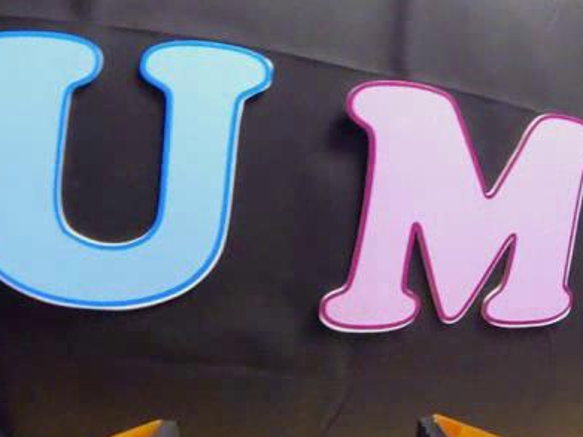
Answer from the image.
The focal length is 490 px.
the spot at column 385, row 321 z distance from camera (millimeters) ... 526
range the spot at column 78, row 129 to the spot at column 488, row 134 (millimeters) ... 446
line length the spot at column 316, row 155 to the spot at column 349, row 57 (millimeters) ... 126
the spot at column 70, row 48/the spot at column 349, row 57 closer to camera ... spot at column 70, row 48
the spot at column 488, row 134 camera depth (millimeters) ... 511
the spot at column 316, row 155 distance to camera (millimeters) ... 482
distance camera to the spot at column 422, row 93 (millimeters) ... 489
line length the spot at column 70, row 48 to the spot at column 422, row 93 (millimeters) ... 374
